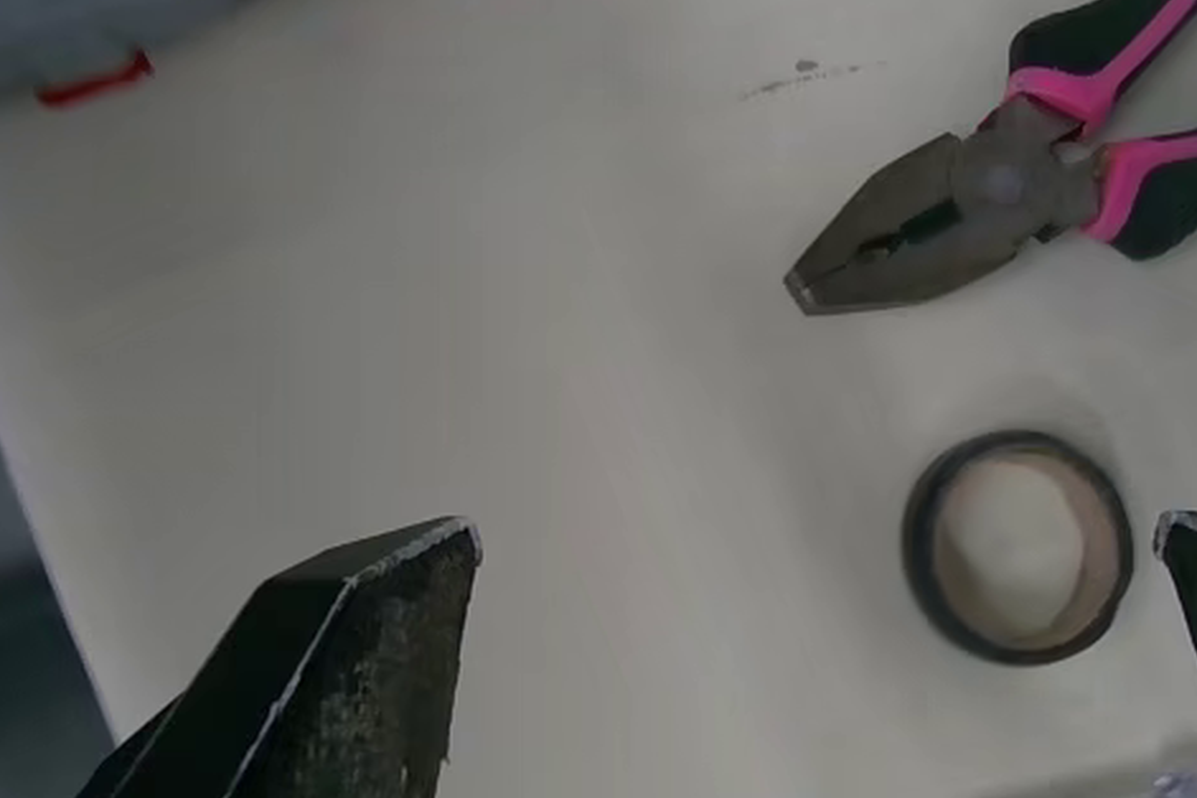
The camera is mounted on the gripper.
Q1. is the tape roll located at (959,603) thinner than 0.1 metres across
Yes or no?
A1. yes

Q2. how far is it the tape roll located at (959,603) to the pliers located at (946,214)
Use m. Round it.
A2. roughly 0.07 metres

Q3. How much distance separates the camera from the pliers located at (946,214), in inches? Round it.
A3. roughly 7 inches

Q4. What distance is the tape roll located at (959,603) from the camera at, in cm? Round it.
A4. roughly 19 centimetres

